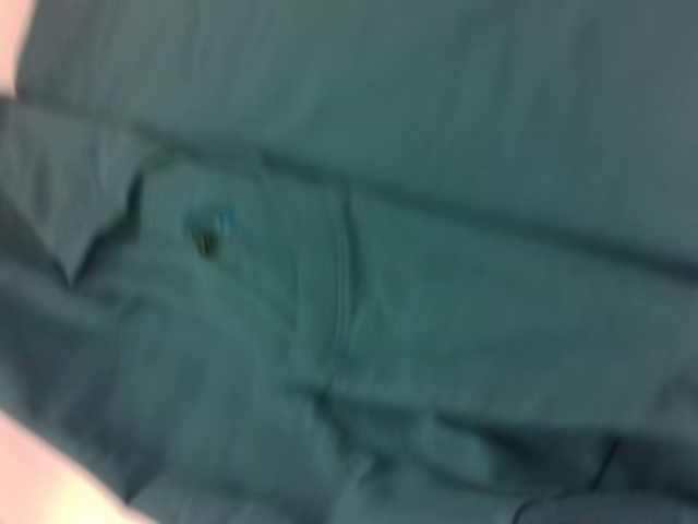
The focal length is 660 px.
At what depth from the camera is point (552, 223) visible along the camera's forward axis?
0.271 meters

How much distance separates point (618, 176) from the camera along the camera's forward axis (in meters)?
0.260

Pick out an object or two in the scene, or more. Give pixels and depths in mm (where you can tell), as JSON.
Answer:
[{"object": "tag", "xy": [203, 241]}, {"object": "teal shirt", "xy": [436, 130], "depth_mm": 306}]

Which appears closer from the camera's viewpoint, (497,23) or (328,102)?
(497,23)

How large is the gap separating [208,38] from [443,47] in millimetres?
154

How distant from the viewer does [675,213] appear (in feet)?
0.811

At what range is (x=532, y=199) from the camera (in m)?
0.276

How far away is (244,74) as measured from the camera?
0.373 m

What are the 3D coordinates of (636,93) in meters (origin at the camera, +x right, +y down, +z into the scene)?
(0.110, -0.067, 0.262)

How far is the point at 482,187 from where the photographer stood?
0.949ft

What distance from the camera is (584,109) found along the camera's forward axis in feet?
0.894

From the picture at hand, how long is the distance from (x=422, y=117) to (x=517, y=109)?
0.046m

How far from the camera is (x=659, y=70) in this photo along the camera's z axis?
25.9 cm

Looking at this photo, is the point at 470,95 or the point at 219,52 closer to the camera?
the point at 470,95

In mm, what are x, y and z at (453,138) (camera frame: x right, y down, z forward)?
(44, -58, 301)

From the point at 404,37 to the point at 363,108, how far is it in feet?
0.127

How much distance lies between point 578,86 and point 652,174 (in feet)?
0.162
